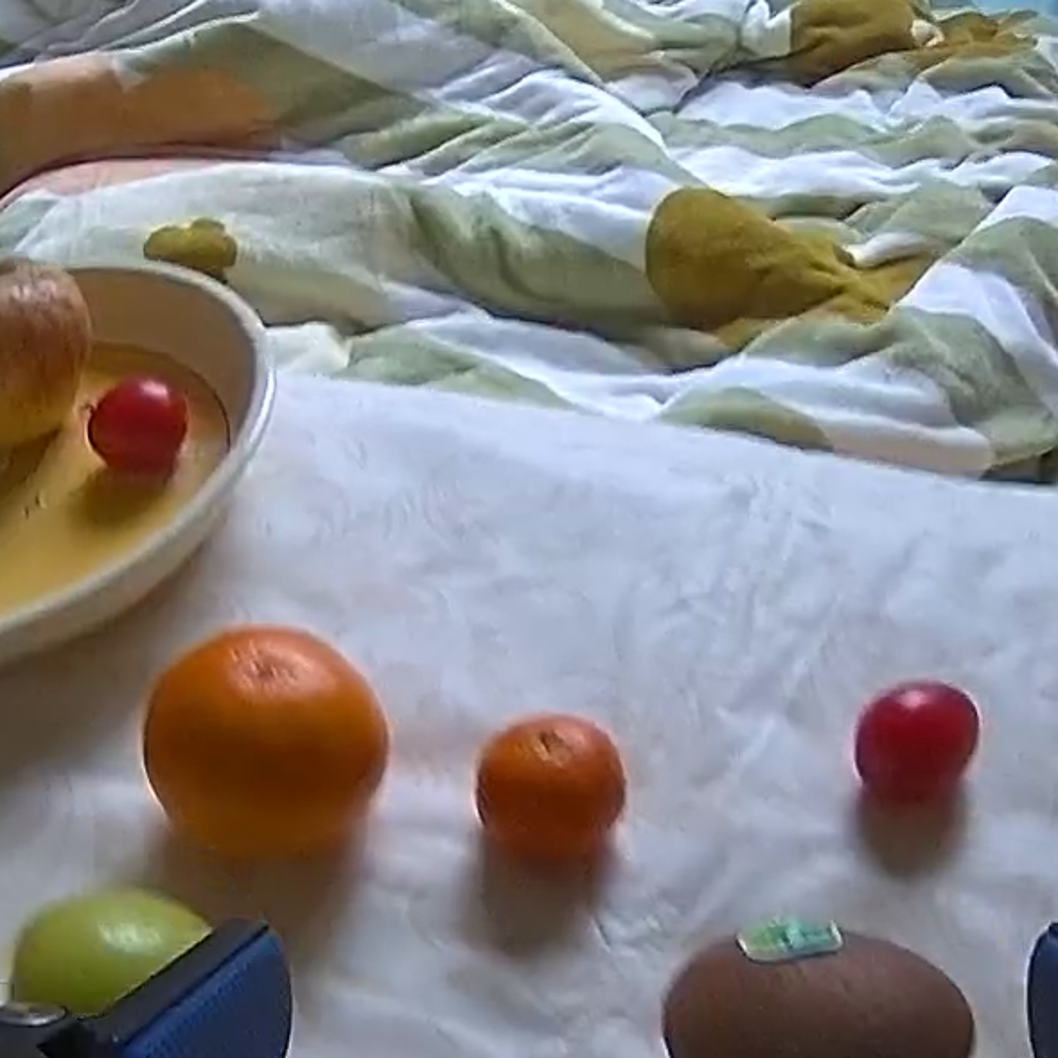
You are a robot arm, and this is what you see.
gripper opening for the small red tomato at (x=916, y=739) (mm) = 30
the smaller orange at (x=546, y=787) est. width (mm) = 34
nearer the camera, the smaller orange at (x=546, y=787) or the kiwi = kiwi
range the kiwi at (x=807, y=1030) to the small red tomato at (x=916, y=739) (mm) = 92
